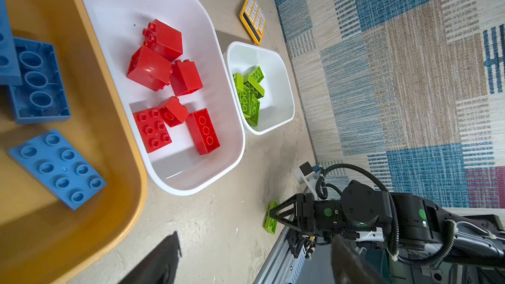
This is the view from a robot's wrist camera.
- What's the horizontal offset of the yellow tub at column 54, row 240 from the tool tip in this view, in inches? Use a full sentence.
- Relative to the jaws, the side-to-side position of the yellow tub at column 54, row 240 is 7.0 inches left.
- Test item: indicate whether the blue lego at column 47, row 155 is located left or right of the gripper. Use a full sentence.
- The blue lego at column 47, row 155 lies to the gripper's left.
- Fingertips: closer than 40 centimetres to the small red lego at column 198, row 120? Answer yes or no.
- yes
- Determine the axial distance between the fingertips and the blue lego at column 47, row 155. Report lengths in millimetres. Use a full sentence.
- The gripper's remaining advance to be level with the blue lego at column 47, row 155 is 76 millimetres.
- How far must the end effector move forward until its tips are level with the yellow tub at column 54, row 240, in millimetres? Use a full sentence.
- Looking down the gripper's axis, the fingertips are behind the yellow tub at column 54, row 240 by 51 millimetres.
